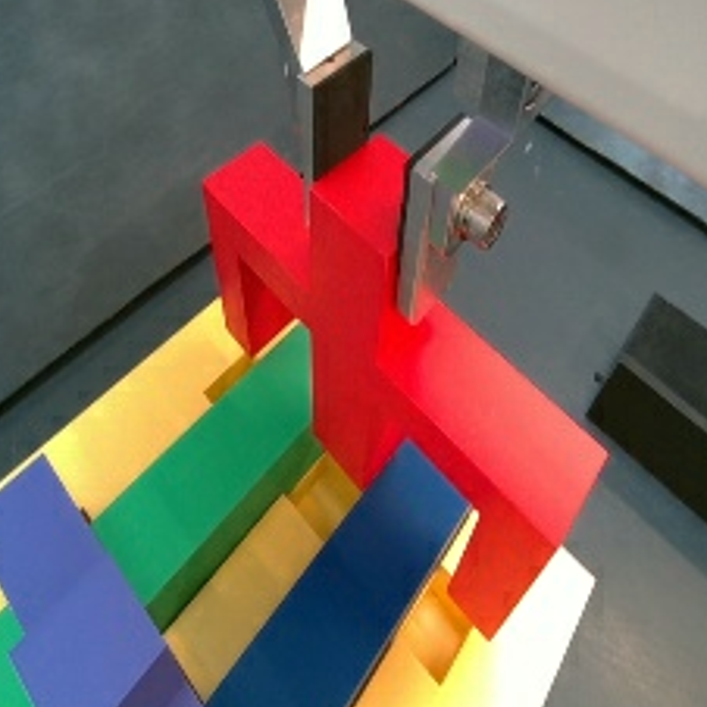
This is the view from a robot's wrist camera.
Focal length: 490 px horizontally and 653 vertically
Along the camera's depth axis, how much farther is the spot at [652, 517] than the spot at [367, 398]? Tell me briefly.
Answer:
Roughly 14.9cm.
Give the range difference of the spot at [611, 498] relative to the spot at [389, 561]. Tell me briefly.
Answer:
Approximately 11.7cm.
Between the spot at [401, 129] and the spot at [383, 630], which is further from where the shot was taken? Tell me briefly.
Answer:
Farther: the spot at [401, 129]
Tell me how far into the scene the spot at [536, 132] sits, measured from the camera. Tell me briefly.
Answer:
Close to 51.9cm.
